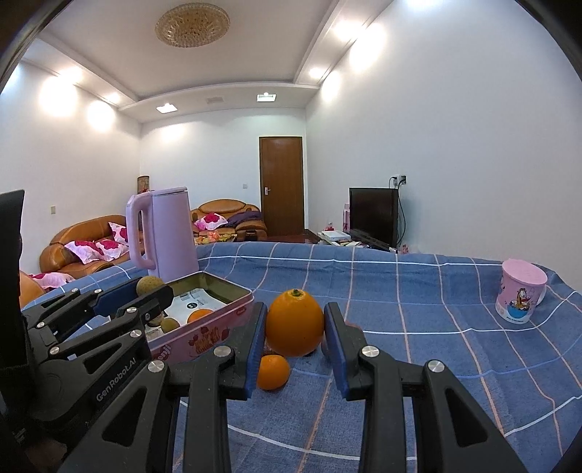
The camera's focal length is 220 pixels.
Question: What distance is the small orange near 273,372 from the camera at?
[A] 0.03 m
[B] 0.05 m
[C] 0.10 m
[D] 0.19 m
Answer: [D] 0.19 m

Question: Quick one: depth of the tin near 204,333?
[A] 0.45 m
[B] 0.24 m
Answer: [B] 0.24 m

Question: The tin near 204,333 and the small orange near 273,372: distance?
[A] 0.10 m
[B] 0.05 m
[C] 0.50 m
[D] 0.23 m
Answer: [A] 0.10 m

Question: 2 m: is the spot at pixel 276,144 farther than that from the camera?
[A] Yes
[B] No
Answer: [A] Yes

Question: distance from camera to the spot at pixel 322,267?
[A] 0.44 m
[B] 0.26 m
Answer: [A] 0.44 m

